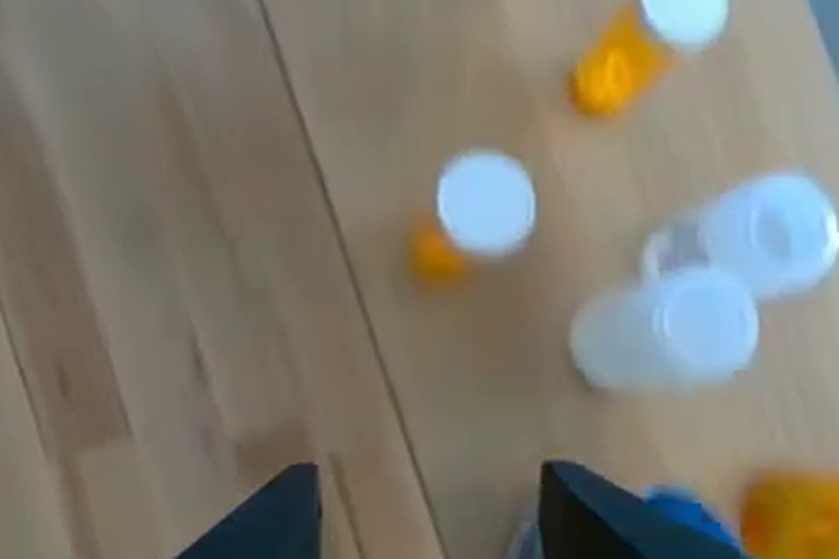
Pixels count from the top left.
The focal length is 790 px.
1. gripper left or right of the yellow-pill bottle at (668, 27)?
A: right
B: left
B
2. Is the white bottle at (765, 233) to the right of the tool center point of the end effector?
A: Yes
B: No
A
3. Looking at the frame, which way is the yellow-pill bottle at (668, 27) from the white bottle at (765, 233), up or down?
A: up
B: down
A
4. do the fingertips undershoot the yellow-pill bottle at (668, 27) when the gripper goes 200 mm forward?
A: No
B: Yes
A
